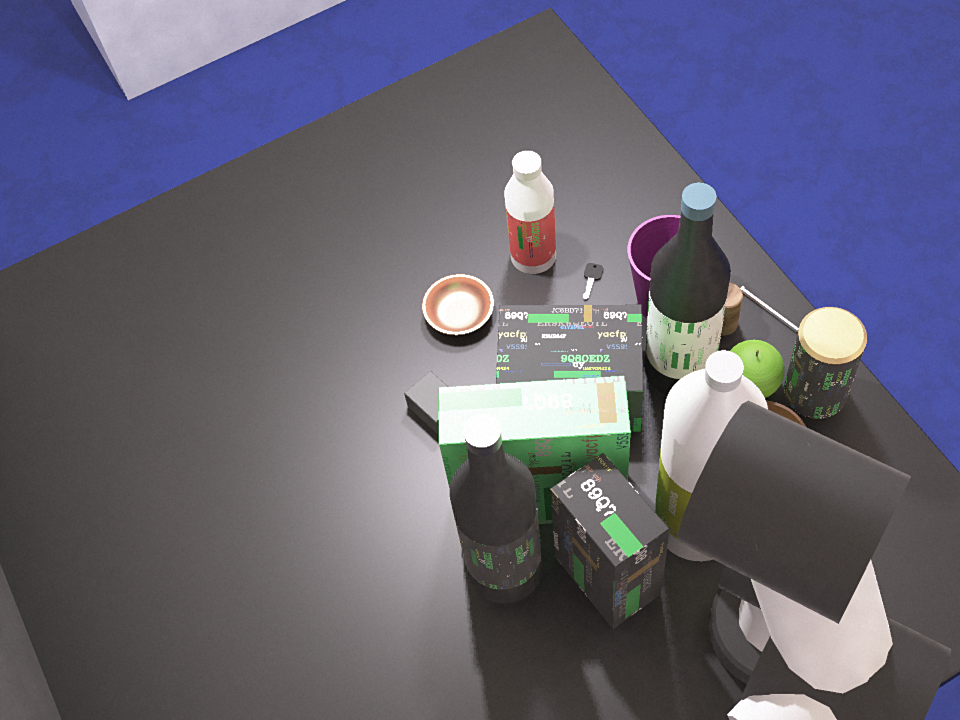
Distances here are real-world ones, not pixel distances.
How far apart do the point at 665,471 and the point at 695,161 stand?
1.425 m

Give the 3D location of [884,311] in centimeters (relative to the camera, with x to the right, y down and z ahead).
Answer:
(72.2, -8.7, 225.8)

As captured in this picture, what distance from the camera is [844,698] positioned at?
2.506 ft

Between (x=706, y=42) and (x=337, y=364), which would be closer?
(x=337, y=364)

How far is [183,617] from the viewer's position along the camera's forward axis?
4.182 ft

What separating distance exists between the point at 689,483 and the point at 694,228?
0.749 ft

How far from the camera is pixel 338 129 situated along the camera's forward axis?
1.589m

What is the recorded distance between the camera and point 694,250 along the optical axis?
116.3cm

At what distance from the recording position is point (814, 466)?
2.263ft

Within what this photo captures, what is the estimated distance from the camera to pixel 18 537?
1.335 meters

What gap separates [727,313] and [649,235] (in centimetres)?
11.9

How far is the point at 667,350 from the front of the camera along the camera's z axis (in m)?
1.284

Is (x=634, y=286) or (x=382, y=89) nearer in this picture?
(x=634, y=286)

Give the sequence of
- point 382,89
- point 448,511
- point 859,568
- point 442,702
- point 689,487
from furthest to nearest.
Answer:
point 382,89 > point 448,511 > point 442,702 > point 689,487 > point 859,568

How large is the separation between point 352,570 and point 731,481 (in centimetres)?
66.7

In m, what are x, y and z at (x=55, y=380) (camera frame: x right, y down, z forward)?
(-0.481, 0.023, 1.431)

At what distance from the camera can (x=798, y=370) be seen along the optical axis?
1277 millimetres

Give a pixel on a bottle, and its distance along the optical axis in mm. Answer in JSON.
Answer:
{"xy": [530, 215], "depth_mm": 1359}
